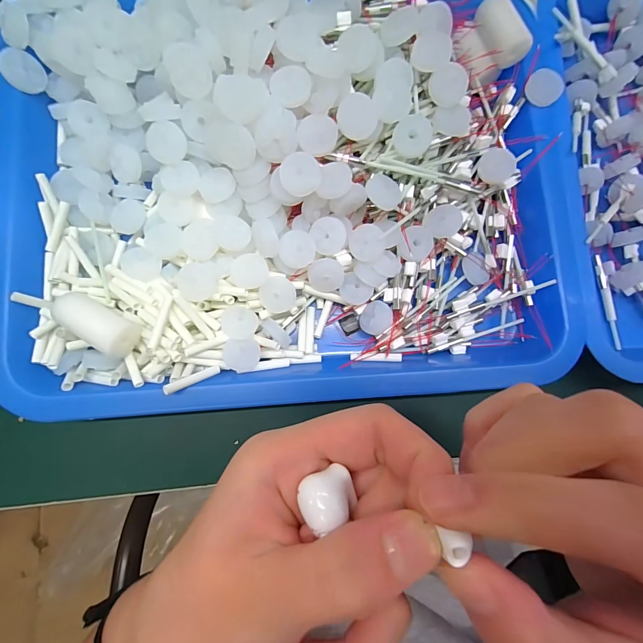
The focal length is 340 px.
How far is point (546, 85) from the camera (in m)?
0.209
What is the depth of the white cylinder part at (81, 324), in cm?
17.8
